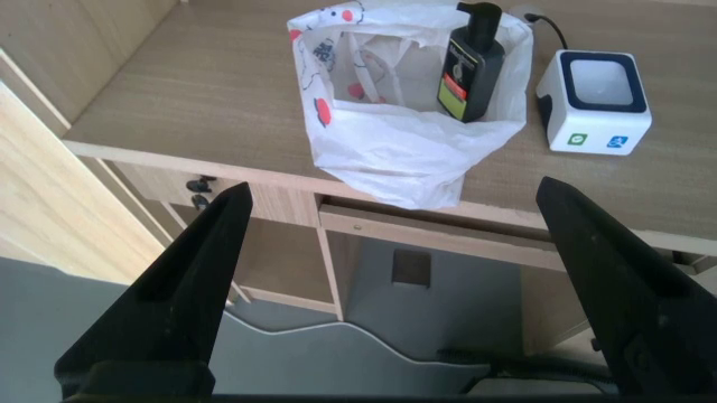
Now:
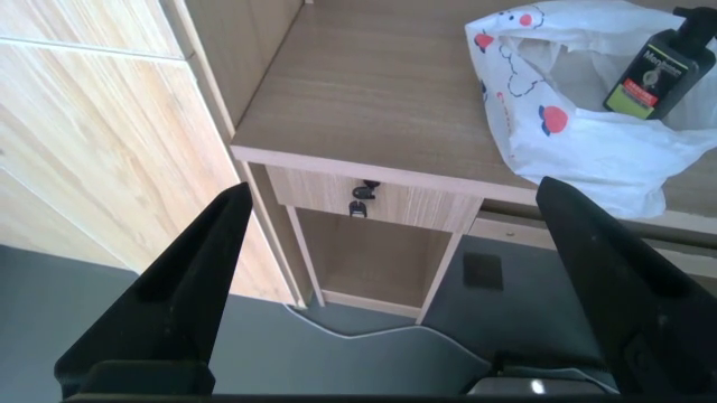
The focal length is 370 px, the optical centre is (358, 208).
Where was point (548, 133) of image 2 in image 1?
[324, 125]
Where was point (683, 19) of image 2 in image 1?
[469, 15]
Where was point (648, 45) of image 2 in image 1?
[451, 40]
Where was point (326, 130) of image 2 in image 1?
[158, 125]
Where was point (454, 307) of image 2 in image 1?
[379, 304]
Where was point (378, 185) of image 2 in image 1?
[214, 179]
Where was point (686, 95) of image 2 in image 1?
[499, 89]
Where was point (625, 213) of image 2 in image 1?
[408, 203]
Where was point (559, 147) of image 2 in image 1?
[339, 138]
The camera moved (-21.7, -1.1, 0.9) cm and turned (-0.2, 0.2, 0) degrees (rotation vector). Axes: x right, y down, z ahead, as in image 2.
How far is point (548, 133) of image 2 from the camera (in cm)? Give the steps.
Match in image 1: (324, 125)
Lens distortion: small
Without the rotation = (324, 125) rotated by (0.2, -0.2, 0) degrees = (323, 124)
Disparity in x = 323 - 548 = -225 px
Pixels from centre = 323 - 358 = -35 px
Depth = (focal length * move right - pixels from centre * move ahead) / disparity = (370 * (-21.7) - (-35) * 0.9) / (-225) = (-8029 - (-31.5)) / (-225) = -7997.5 / (-225) = 35.5 cm
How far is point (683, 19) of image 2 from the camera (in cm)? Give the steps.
Match in image 1: (469, 15)
Lens distortion: small
Without the rotation = (469, 15) rotated by (0.2, -0.2, 0) degrees = (468, 14)
Disparity in x = 468 - 683 = -215 px
Pixels from centre = 468 - 358 = 110 px
Depth = (focal length * move right - pixels from centre * move ahead) / disparity = (370 * (-21.7) - 110 * 0.9) / (-215) = (-8029 - 99) / (-215) = -8128 / (-215) = 37.8 cm
